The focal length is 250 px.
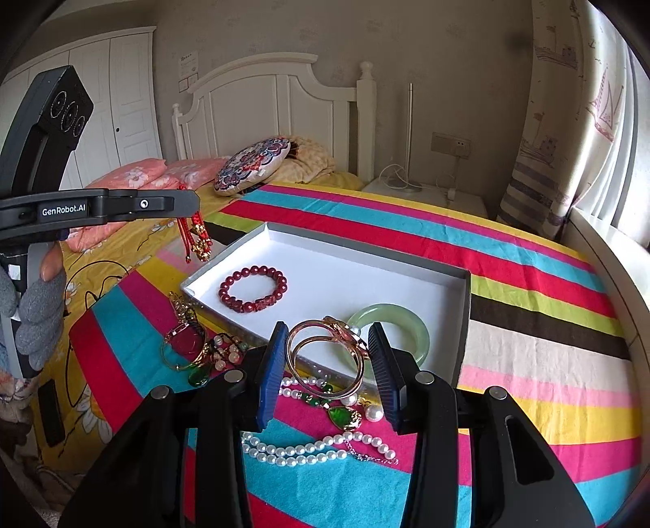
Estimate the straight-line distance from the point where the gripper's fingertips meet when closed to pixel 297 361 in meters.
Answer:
0.08

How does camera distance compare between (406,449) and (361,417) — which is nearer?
(406,449)

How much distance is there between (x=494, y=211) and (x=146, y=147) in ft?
8.49

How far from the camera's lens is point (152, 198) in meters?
0.12

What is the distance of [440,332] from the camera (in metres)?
0.22

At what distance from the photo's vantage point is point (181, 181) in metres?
1.17

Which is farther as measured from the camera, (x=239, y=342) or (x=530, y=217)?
(x=530, y=217)

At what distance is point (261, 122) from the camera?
1189 millimetres

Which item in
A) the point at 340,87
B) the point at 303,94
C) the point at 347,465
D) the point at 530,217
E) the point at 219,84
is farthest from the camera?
the point at 219,84

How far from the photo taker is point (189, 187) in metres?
1.14

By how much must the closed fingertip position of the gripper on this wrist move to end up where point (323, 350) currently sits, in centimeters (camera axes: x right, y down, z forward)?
(-0.4, 3.8, 9.0)

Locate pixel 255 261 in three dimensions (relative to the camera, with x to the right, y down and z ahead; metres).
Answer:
(-0.097, -0.009, 0.332)

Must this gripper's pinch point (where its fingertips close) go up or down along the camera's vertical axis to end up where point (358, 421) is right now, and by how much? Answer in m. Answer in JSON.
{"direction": "down", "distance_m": 0.078}

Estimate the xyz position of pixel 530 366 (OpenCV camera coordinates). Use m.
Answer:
(0.207, 0.100, 0.177)

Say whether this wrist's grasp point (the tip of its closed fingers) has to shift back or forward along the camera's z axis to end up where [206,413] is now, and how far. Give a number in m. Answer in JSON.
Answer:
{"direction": "back", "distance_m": 0.072}

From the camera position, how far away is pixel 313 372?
0.629 feet

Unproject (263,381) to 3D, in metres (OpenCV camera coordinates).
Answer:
(-0.021, 0.038, 0.076)

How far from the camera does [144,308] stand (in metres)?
0.27

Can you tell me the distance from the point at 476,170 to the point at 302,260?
38.70 inches

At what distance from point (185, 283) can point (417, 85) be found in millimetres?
1107

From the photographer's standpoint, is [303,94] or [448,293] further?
[303,94]

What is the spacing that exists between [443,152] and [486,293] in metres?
0.90

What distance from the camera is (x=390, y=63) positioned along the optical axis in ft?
2.58

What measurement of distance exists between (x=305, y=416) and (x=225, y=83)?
1654 mm

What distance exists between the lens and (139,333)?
23.1 centimetres

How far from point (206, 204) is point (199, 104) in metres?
0.96

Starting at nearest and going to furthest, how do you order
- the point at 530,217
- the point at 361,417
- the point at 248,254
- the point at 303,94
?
the point at 361,417 → the point at 248,254 → the point at 530,217 → the point at 303,94
